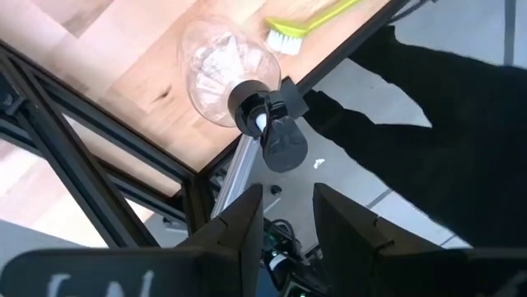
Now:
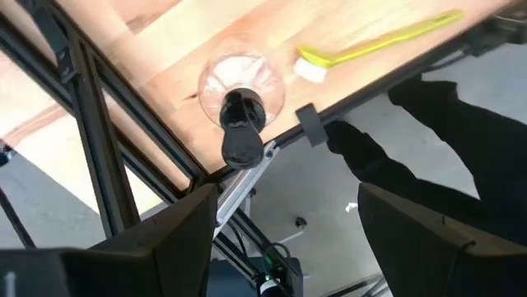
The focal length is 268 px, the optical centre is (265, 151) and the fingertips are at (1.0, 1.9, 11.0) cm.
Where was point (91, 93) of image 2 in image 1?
[53, 122]
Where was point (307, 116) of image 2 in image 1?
[286, 90]
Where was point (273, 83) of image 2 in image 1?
[271, 67]
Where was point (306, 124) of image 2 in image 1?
[286, 98]
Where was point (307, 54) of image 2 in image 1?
[281, 27]
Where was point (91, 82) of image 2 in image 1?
[46, 107]
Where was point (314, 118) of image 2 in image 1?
[293, 90]
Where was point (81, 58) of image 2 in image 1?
[21, 80]
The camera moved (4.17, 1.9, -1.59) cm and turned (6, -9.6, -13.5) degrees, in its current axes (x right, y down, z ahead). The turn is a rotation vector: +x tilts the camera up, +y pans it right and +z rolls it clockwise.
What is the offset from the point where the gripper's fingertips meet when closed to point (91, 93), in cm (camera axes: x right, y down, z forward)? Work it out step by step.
Match in image 1: (53, 122)
Lens distortion: small
With the camera's turn undone = (53, 122) rotated by (-6, 9.6, 13.5) degrees = (128, 113)
Parallax in x = 128 - 91 = 37 px
Pixels from centre = 128 - 265 = -137 px
Depth = (focal length · move right - pixels from centre · move ahead) / parallax = (268 · 4.17 - (-137) · (-1.59)) / 37 = (1117.56 - 217.83) / 37 = 899.73 / 37 = 24.3 cm
Right of the camera ≈ -15.9 cm
Down from the camera ≈ -5.3 cm
From the fingertips = (right, down, depth) - fingertips = (-15.9, -5.3, 24.3) - (1.0, 1.9, 11.0) = (-16.9, -7.2, 13.3) cm
Between the fingers? no
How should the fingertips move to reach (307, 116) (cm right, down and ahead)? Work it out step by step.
Match in image 1: (286, 90)
Lens distortion: small
With the camera's turn undone = (286, 90) rotated by (-6, 9.6, 13.5) degrees = (342, 129)
Parallax in x = 342 - 307 = 35 px
Pixels from centre = 342 - 265 = 77 px
Depth = (focal length · move right - pixels from centre · move ahead) / parallax = (268 · 4.17 - 77 · (-1.59)) / 35 = (1117.56 - (-122.43)) / 35 = 1239.99 / 35 = 35.4 cm
Right of the camera = (x - centre x) · depth / focal length = (307 - 265) · 35.4 / 268 = 5.5 cm
Down from the camera = (y - centre y) · depth / focal length = (116 - 151) · 35.4 / 268 = -4.6 cm
From the fingertips = (right, down, depth) - fingertips = (5.5, -4.6, 35.4) - (1.0, 1.9, 11.0) = (4.5, -6.5, 24.4) cm
Between the fingers? no
